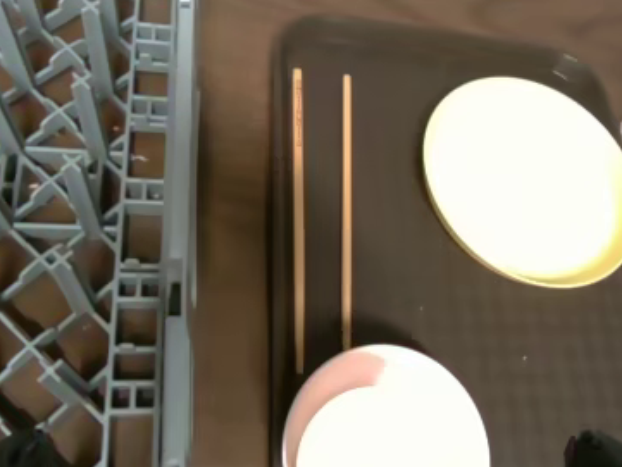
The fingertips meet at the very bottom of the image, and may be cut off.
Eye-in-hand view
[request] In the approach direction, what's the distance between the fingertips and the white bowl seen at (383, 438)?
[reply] 197 mm
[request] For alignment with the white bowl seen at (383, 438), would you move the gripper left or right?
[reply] right
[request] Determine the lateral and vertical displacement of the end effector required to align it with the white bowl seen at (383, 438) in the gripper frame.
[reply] right by 49 mm; down by 180 mm
